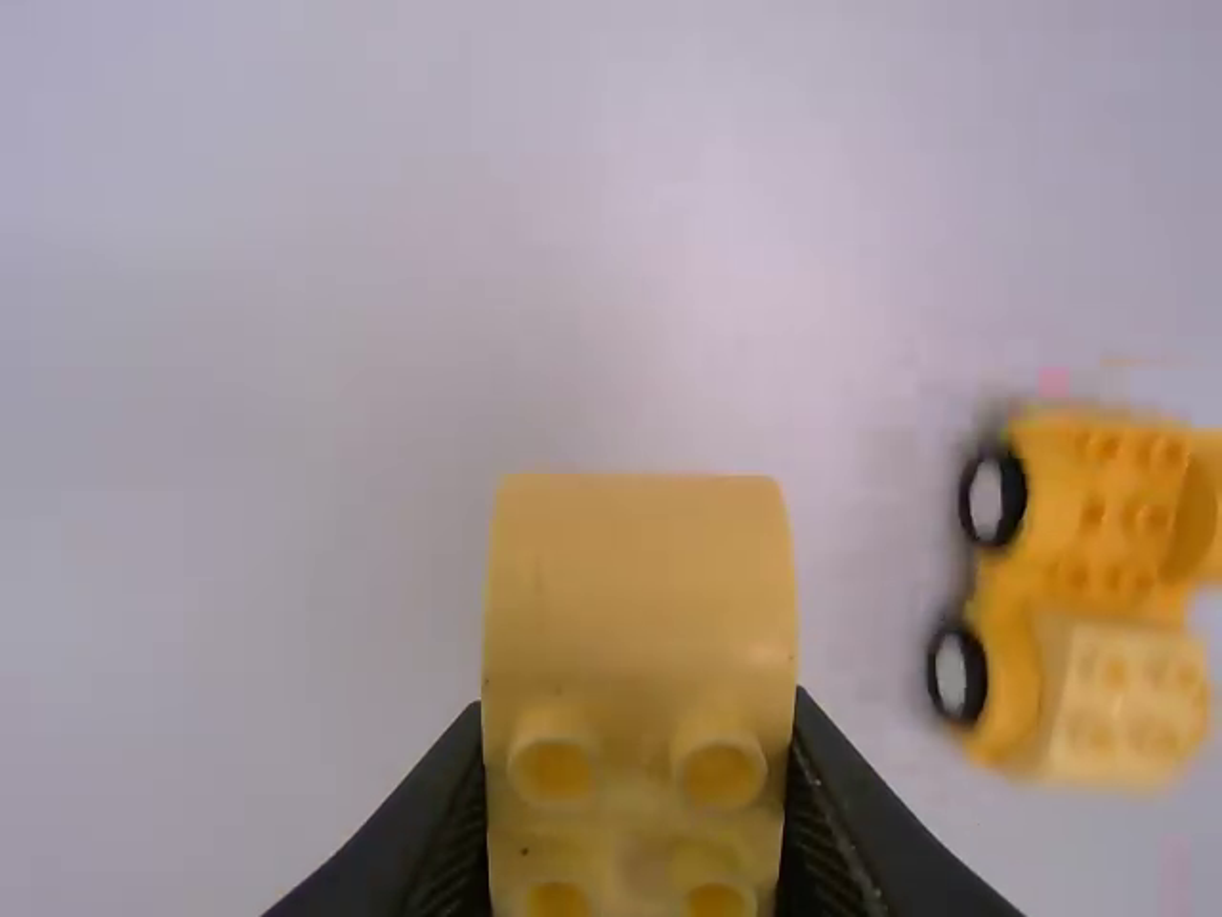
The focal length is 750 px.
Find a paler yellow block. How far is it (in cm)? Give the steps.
Location: (1125, 698)
Opposite edges: (1111, 781), (1127, 623)
Span in the image = √((1127 − 1111)² + (781 − 623)²) = 159 px
Real span ≈ 3.8 cm
Distance = focal length × real span / span in the image = 750 × 3.8 / 159 = 17.9 cm
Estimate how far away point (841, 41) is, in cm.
18.1
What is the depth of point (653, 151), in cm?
18.5
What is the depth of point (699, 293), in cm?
19.1
